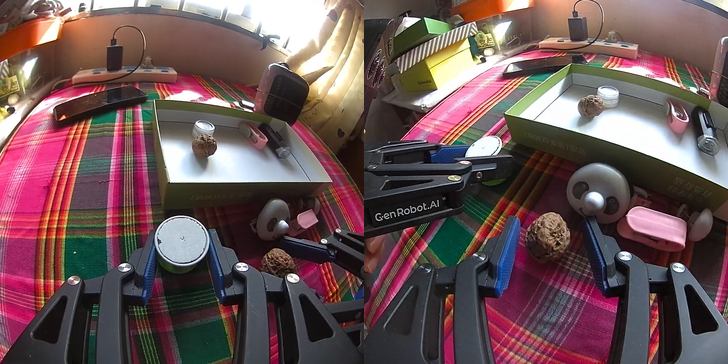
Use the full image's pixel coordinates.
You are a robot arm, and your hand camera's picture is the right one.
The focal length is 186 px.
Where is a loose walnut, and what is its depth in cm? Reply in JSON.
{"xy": [548, 236], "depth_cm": 9.9}
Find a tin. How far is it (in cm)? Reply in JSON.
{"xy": [484, 148], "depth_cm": 14.6}
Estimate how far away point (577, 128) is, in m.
0.190
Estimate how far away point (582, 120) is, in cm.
19.8
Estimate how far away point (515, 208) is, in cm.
14.5
